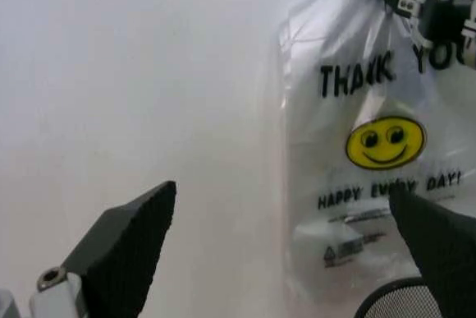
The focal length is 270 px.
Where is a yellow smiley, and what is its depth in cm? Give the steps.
Location: (386, 143)
Edge pixels: (346, 142), (424, 142)
Apparent span = 424 - 346 = 78 px
Actual span: about 11.6 cm
Depth = focal length * actual span / apparent span = 270 * 11.6 / 78 = 40.2 cm
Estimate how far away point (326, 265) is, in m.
0.411
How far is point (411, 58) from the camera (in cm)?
36.3
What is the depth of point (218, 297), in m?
0.442
